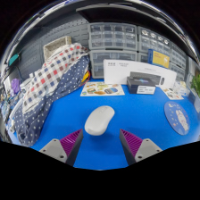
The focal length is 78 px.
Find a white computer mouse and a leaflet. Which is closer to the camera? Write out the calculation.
White computer mouse: at (99, 120), depth ~ 21.7 cm
Leaflet: at (101, 89), depth ~ 39.8 cm
Comparison: 21.7 < 39.8
Answer: white computer mouse
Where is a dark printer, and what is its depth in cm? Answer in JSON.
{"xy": [141, 85], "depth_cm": 32.2}
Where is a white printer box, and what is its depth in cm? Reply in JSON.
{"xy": [132, 71], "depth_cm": 37.5}
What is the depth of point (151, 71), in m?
0.35
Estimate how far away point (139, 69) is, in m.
0.36
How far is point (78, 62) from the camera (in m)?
0.39
